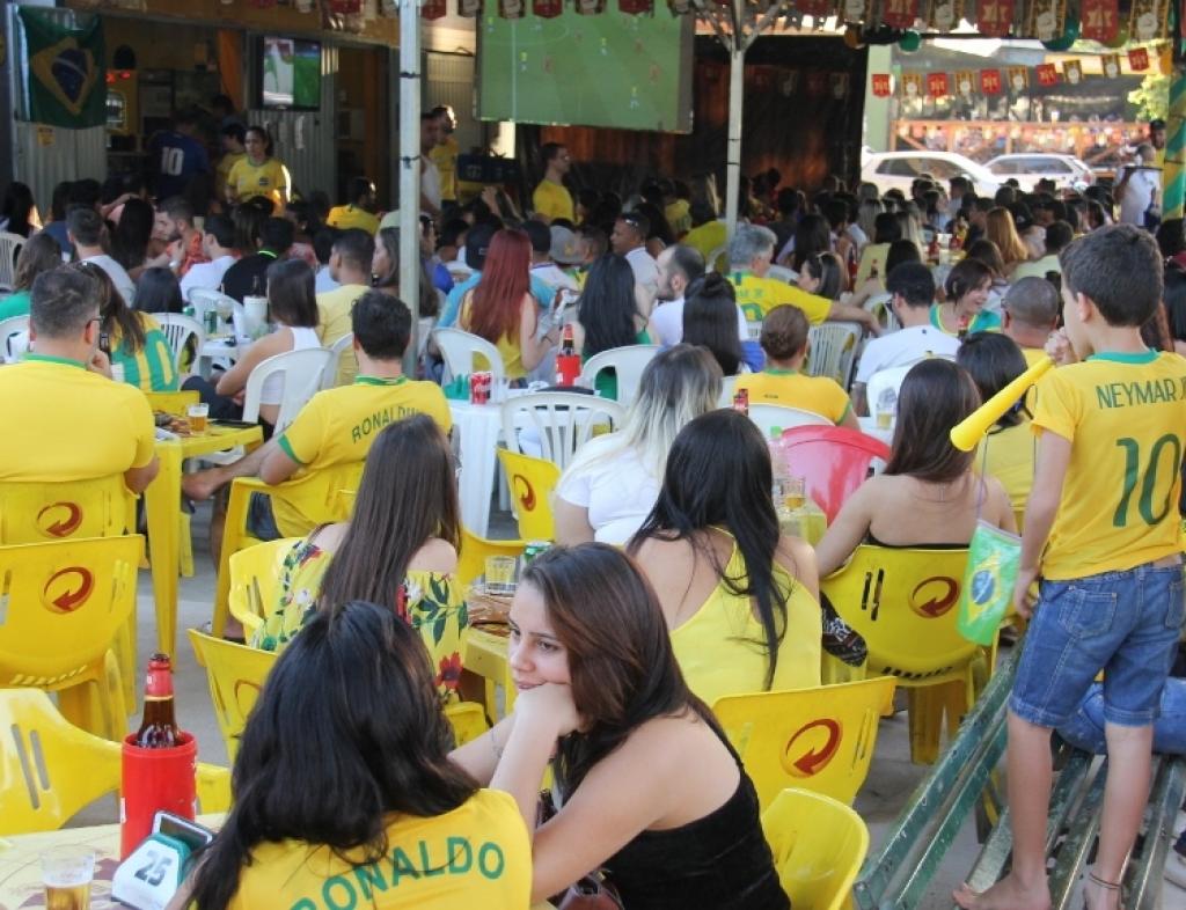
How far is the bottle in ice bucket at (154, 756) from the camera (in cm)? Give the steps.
Opposite edges: (163, 655), (122, 859)
Real size parallel to the image plane ≈ 30.3 cm
Size in pixels = sqrt((163 - 122)^2 + (859 - 655)^2) = 208 px
Focal length ≈ 1700 px
Depth = focal length * real size / size in pixels = 1700 * 30.3 / 208 = 247.6 cm
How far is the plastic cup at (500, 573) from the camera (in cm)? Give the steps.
Opposite edges: (500, 555), (500, 595)
Real size parallel to the image plane ≈ 9.8 cm
Size in pixels = 595 - 555 = 40 px
Depth = focal length * real size / size in pixels = 1700 * 9.8 / 40 = 416.5 cm
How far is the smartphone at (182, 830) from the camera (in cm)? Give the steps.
Opposite edges: (153, 819), (210, 845)
Real size parallel to the image plane ≈ 8.6 cm
Size in pixels = sqrt((210 - 153)^2 + (845 - 819)^2) = 63 px
Depth = focal length * real size / size in pixels = 1700 * 8.6 / 63 = 232.1 cm
